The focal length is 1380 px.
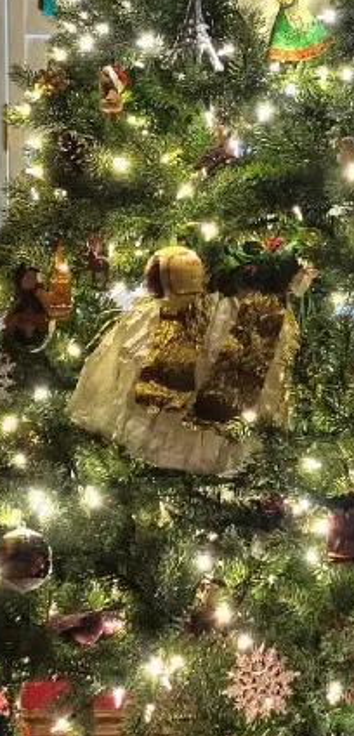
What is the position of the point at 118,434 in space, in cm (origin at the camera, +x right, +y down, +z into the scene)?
(-8, 9, 196)

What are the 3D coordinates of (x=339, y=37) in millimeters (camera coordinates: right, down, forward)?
(249, -507, 2078)

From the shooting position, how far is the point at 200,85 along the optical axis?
202cm

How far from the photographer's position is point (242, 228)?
6.81ft

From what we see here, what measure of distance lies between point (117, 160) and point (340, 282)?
1.29 ft

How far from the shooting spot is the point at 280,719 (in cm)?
205

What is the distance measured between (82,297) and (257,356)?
36cm

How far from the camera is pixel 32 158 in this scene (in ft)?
7.13

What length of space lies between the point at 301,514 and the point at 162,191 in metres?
0.53

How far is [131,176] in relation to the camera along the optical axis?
205 centimetres

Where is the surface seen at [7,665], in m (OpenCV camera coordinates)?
(-0.24, 0.42, 2.02)

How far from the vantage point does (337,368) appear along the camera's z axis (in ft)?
6.52

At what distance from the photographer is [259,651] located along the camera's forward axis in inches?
78.7

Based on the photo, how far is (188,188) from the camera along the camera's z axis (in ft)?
6.79

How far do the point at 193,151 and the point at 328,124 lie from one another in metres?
0.21

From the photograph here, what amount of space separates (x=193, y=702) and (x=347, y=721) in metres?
0.23

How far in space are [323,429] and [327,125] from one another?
1.50 feet

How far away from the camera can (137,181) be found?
2046 millimetres
